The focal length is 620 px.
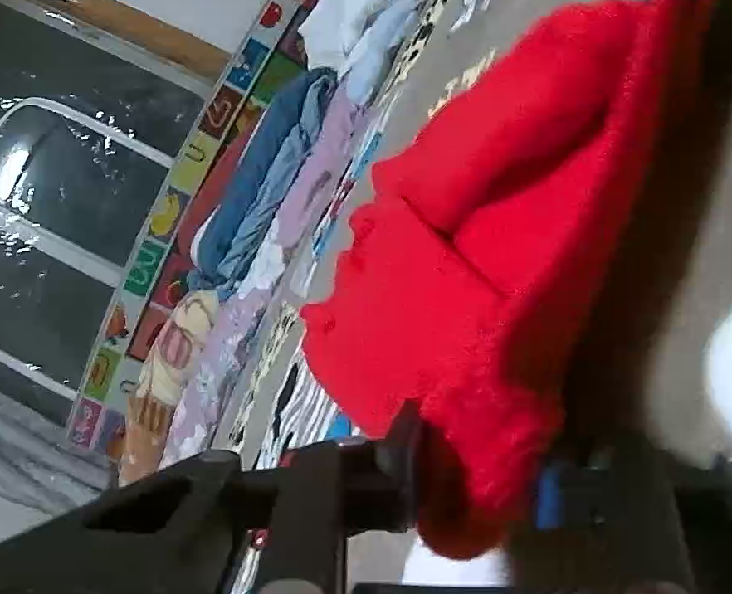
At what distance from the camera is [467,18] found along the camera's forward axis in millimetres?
524

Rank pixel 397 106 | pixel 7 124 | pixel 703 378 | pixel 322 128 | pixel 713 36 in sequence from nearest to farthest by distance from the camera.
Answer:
pixel 703 378 → pixel 713 36 → pixel 397 106 → pixel 322 128 → pixel 7 124

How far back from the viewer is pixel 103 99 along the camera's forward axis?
68.43 inches

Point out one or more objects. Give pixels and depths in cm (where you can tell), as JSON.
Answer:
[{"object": "red knitted garment", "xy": [505, 234]}, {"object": "colourful alphabet mat", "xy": [181, 201], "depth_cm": 174.1}, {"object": "dark window", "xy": [24, 185]}]

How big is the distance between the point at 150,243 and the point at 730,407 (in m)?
1.793

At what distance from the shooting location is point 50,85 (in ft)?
5.575

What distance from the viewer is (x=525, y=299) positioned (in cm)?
11.0

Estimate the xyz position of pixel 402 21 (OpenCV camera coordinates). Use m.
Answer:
(0.058, -0.539, 1.134)

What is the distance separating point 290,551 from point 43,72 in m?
2.056

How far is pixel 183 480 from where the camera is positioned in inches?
3.57

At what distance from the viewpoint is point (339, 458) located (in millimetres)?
99

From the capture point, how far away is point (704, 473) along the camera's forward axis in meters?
0.082

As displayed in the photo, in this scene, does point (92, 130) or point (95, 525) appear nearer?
point (95, 525)

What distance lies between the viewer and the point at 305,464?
0.097 m

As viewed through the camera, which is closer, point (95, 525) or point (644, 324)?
point (95, 525)

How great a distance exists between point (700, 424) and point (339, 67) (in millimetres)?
1425

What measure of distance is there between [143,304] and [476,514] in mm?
1773

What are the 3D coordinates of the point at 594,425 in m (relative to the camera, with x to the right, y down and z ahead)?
(0.047, 0.027, 0.121)
